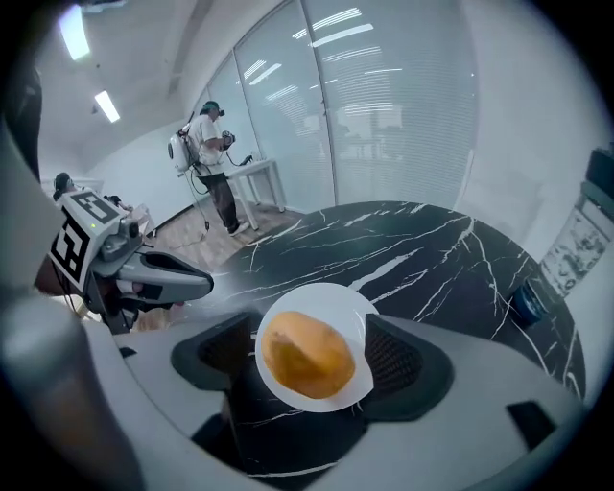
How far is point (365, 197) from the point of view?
1.220 m

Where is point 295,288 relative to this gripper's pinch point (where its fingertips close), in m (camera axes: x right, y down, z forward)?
(-0.010, 0.016, 0.112)

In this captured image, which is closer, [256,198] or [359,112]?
[359,112]

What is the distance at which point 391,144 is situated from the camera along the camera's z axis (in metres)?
0.816

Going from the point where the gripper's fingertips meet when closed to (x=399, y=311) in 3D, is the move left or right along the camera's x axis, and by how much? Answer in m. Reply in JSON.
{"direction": "right", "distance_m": 0.126}

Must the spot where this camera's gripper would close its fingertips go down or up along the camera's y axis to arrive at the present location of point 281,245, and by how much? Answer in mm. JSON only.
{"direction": "up", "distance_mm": 50}

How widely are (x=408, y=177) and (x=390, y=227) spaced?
936 mm

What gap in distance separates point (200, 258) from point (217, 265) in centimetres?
37.7

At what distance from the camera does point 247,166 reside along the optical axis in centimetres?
153.7

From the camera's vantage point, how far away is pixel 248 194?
8.147 feet

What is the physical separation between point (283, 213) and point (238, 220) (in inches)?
27.05

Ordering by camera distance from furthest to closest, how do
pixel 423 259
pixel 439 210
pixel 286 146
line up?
pixel 286 146, pixel 439 210, pixel 423 259

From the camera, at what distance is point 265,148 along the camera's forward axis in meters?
1.630

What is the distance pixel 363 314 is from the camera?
160 mm

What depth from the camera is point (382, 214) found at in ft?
1.055

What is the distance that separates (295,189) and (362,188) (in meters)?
0.884

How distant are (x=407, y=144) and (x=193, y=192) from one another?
4.294m

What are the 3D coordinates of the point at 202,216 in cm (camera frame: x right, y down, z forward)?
(-219.4, -58.5, 266.2)

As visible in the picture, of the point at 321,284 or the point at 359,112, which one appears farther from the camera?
the point at 359,112

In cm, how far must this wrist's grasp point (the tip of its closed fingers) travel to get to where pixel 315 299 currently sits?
8.8

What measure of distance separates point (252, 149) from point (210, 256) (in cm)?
157.7

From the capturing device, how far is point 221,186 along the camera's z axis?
1.447 m

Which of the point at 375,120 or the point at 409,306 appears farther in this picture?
the point at 375,120

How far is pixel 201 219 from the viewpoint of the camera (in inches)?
101.30

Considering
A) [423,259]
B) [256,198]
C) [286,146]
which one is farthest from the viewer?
[256,198]

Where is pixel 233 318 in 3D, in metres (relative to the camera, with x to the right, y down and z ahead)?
(-0.042, 0.043, 0.072)

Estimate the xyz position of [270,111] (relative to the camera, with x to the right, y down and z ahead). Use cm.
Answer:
(-40.0, -144.4, 123.3)
